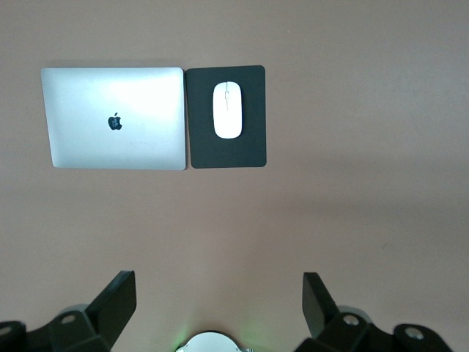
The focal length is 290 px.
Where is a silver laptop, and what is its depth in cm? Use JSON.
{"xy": [114, 117], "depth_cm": 60.5}
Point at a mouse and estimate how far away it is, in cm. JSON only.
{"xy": [227, 92], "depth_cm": 58.2}
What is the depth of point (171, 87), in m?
0.582
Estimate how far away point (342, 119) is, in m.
0.587
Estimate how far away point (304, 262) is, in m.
0.662
